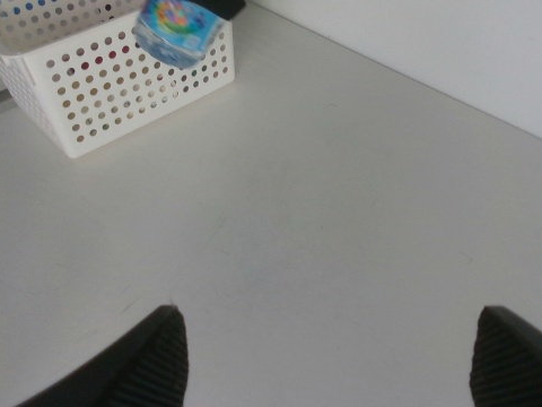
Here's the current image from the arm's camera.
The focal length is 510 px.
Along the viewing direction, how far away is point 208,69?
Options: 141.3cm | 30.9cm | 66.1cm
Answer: 66.1cm
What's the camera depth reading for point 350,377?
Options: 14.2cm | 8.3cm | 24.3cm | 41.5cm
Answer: 41.5cm
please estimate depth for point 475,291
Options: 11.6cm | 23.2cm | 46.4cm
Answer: 46.4cm
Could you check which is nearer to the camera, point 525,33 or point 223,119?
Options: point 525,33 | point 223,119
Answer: point 525,33
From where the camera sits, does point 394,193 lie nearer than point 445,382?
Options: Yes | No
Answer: No
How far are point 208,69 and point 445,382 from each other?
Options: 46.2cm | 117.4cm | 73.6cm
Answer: 46.2cm
